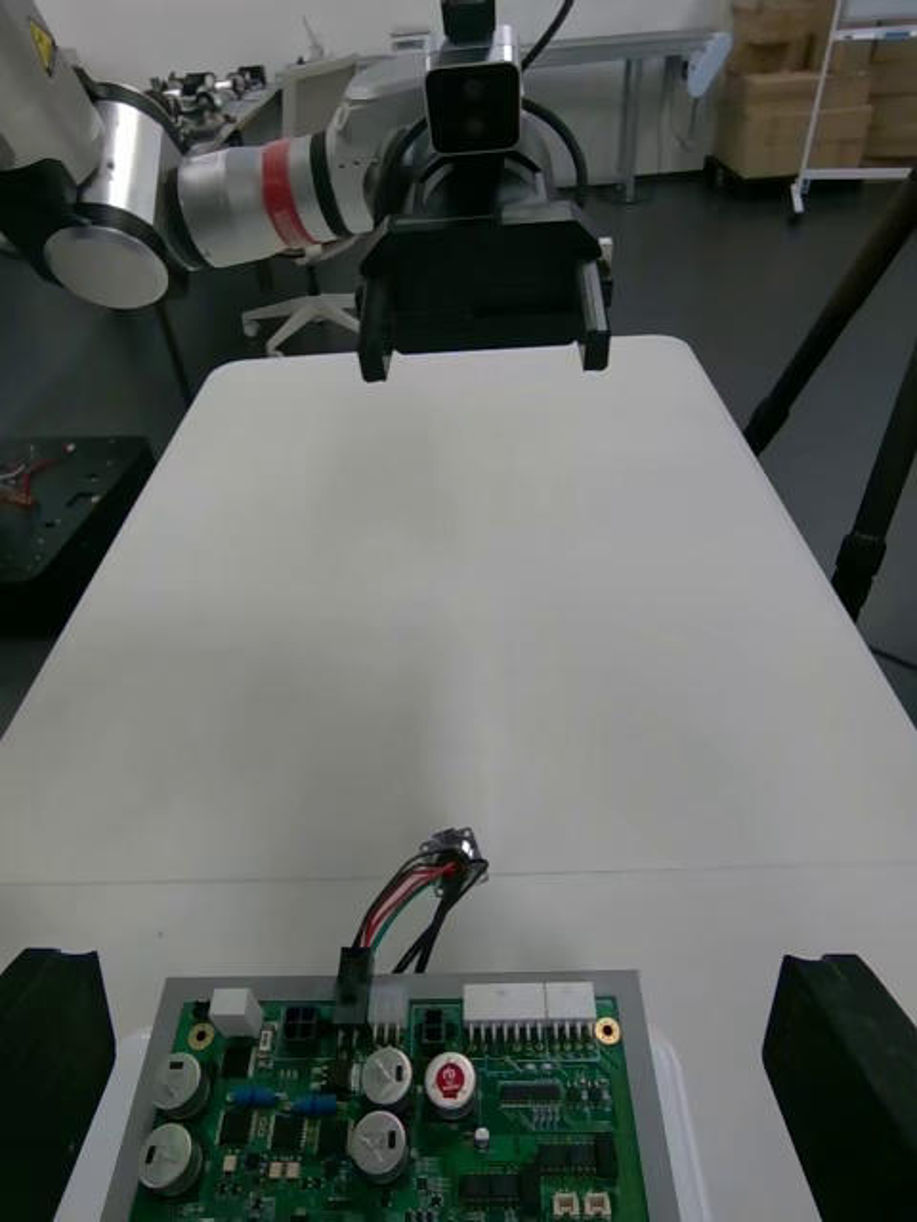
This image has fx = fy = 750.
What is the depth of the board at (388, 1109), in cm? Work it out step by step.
Actual size ≈ 15.6 cm
Edge pixels: (205, 1109), (633, 1109)
Size in pixels = 633 − 205 = 428 px
Depth = focal length × actual size / size in pixels = 750 × 15.6 / 428 = 27.3 cm
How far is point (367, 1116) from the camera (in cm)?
25.6
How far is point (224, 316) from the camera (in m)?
3.423
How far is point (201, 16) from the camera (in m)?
3.991
